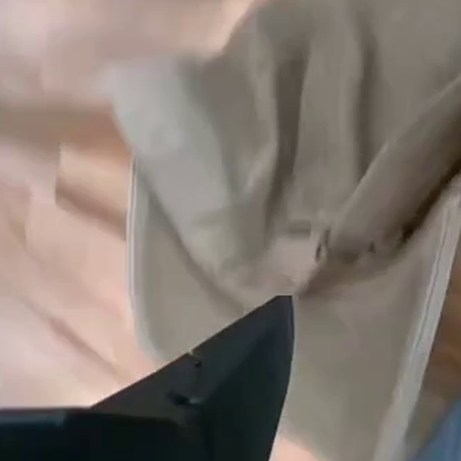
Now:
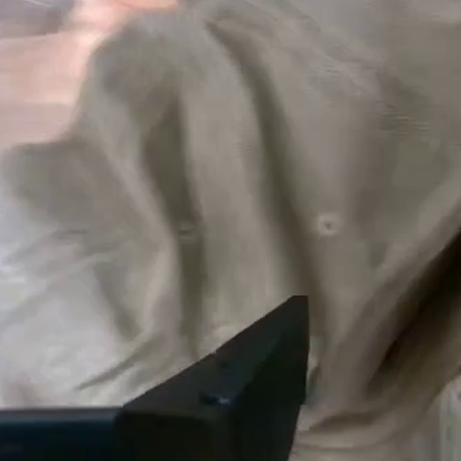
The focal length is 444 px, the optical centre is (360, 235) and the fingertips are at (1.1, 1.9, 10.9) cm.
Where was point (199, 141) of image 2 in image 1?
[313, 74]
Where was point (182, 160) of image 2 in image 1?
[300, 89]
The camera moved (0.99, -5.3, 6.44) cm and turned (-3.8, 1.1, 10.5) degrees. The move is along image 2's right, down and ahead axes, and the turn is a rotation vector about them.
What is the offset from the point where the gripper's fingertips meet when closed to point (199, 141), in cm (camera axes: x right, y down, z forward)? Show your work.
Match in image 1: (313, 74)
Lens distortion: small
With the camera's turn undone = (313, 74) rotated by (3.8, -1.1, -10.5) degrees = (271, 52)
Parallax in y = 52 - 141 = -89 px
Pixels from centre = 52 - 235 = -183 px
Depth = (focal length * move down - pixels from centre * move ahead) / parallax = (444 * (-5.3) - (-183) * 6.44) / (-89) = (-2353.2 - (-1178.52)) / (-89) = -1174.68 / (-89) = 13.2 cm
Right of the camera = (x - centre x) * depth / focal length = (199 - 360) * 13.2 / 444 = -4.8 cm
Down from the camera = (y - centre y) * depth / focal length = (141 - 235) * 13.2 / 444 = -2.8 cm
From the fingertips = (right, down, depth) - fingertips = (-4.8, -2.8, 13.2) - (1.1, 1.9, 10.9) = (-5.9, -4.7, 2.3) cm
Would the fingertips close on that exact spot? no
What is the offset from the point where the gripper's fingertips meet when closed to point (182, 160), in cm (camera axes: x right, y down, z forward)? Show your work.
Match in image 1: (300, 89)
Lens distortion: small
With the camera's turn undone = (300, 89) rotated by (3.8, -1.1, -10.5) degrees = (261, 70)
Parallax in y = 70 - 160 = -90 px
Pixels from centre = 70 - 235 = -165 px
Depth = (focal length * move down - pixels from centre * move ahead) / parallax = (444 * (-5.3) - (-165) * 6.44) / (-90) = (-2353.2 - (-1062.6)) / (-90) = -1290.6 / (-90) = 14.3 cm
Right of the camera = (x - centre x) * depth / focal length = (182 - 360) * 14.3 / 444 = -5.7 cm
Down from the camera = (y - centre y) * depth / focal length = (160 - 235) * 14.3 / 444 = -2.4 cm
From the fingertips = (right, down, depth) - fingertips = (-5.7, -2.4, 14.3) - (1.1, 1.9, 10.9) = (-6.8, -4.3, 3.4) cm
Would the fingertips close on that exact spot? no
